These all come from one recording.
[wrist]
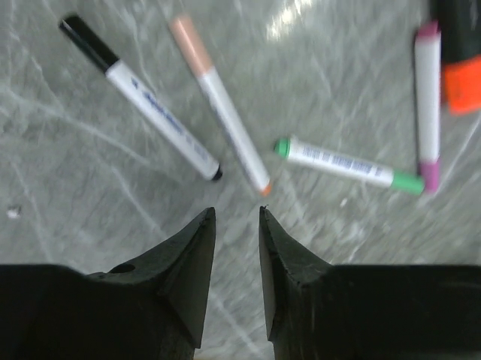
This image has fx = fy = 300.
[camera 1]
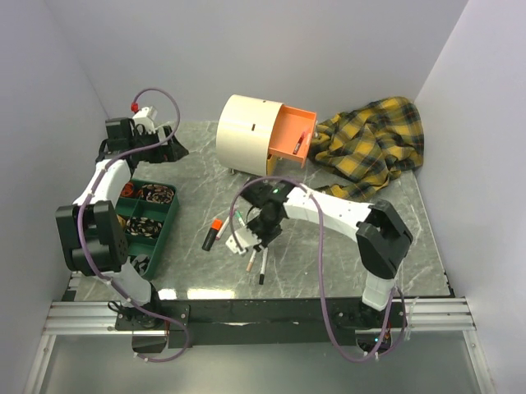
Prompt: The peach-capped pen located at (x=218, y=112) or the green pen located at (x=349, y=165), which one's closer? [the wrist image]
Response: the peach-capped pen

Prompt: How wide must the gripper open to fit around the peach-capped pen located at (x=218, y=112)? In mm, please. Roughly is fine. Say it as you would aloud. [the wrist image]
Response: thirteen millimetres

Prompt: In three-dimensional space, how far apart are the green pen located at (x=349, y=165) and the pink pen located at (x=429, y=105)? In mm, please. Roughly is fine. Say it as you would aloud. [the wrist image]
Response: sixty-four millimetres

